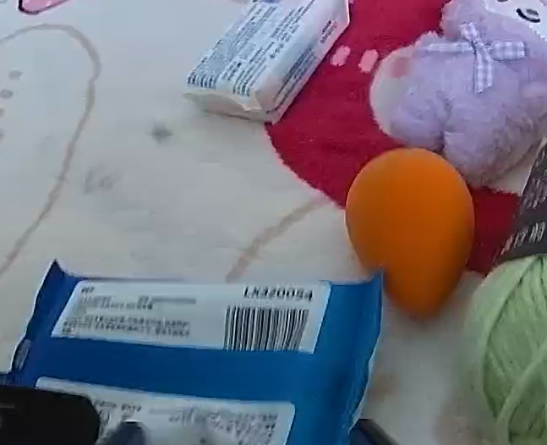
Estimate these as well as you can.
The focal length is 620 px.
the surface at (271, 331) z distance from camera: 150 millimetres
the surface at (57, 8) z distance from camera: 344 millimetres
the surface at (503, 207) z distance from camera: 183 millimetres
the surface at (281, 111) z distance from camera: 231 millimetres
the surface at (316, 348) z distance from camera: 142 millimetres
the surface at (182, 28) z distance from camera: 290 millimetres
